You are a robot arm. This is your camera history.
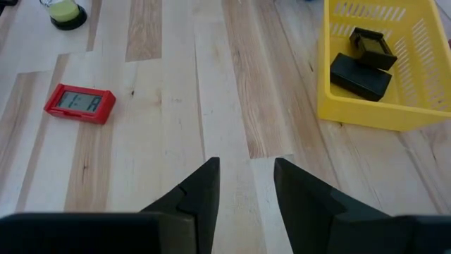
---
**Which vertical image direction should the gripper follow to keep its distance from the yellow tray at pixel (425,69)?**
Down.

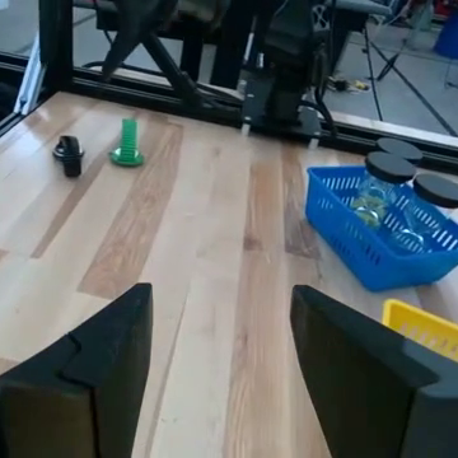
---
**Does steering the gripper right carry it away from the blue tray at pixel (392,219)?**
No.

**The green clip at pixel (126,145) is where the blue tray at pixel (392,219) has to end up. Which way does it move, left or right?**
Left.

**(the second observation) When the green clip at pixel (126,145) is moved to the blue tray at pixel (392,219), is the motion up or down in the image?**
Down.

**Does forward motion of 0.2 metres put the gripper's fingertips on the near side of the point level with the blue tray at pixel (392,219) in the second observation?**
Yes.

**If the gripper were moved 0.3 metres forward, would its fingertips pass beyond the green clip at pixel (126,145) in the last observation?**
No.

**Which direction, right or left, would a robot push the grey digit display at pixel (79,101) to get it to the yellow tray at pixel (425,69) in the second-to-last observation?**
Right.

